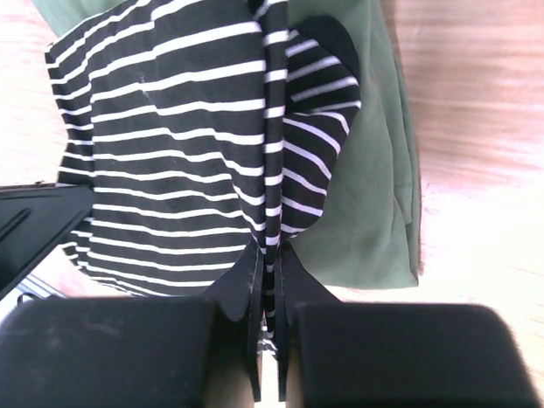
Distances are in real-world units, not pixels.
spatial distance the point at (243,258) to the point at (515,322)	167 millimeters
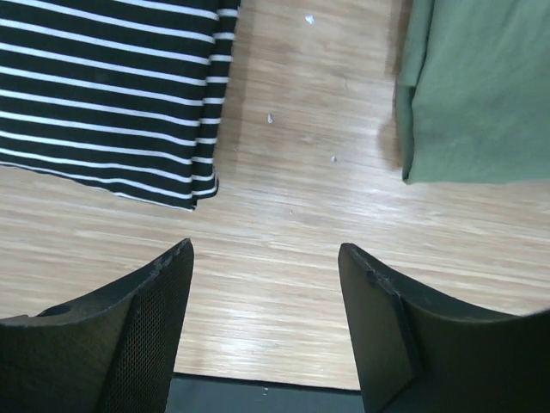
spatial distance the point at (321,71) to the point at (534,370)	172 millimeters
